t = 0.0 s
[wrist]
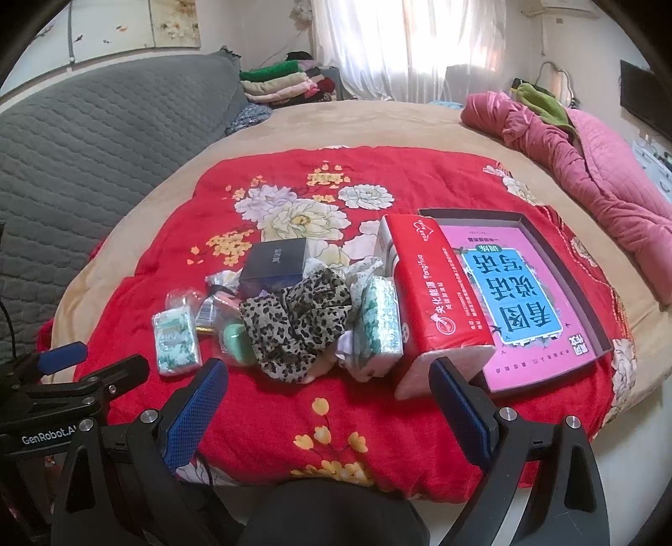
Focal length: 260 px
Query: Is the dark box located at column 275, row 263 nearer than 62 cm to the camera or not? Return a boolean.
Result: true
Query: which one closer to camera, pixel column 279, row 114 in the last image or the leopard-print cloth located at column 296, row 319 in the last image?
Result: leopard-print cloth located at column 296, row 319 in the last image
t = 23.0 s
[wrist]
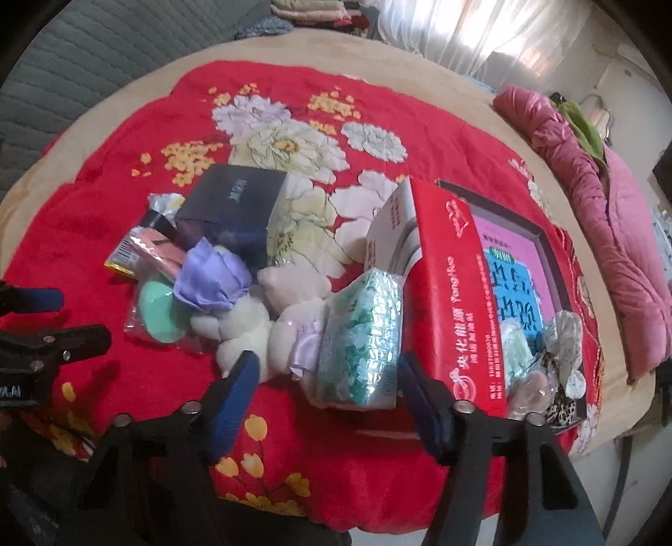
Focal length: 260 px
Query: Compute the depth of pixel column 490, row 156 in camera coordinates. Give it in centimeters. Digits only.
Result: 41
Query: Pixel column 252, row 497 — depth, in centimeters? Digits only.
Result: 13
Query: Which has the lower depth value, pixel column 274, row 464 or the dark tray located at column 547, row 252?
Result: pixel column 274, row 464
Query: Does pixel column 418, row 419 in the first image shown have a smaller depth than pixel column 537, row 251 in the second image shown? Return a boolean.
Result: true
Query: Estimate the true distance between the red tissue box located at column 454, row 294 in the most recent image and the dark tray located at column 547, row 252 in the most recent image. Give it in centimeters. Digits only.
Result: 32
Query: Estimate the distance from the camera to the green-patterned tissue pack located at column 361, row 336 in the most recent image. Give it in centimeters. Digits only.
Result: 13
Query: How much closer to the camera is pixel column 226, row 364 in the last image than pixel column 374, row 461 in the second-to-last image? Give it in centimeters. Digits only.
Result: 3
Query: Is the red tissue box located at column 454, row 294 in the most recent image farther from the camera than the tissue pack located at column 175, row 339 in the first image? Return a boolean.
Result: false
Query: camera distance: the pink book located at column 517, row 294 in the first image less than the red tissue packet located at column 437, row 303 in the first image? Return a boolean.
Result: false
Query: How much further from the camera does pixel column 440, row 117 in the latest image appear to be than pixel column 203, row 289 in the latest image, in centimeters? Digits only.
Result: 31
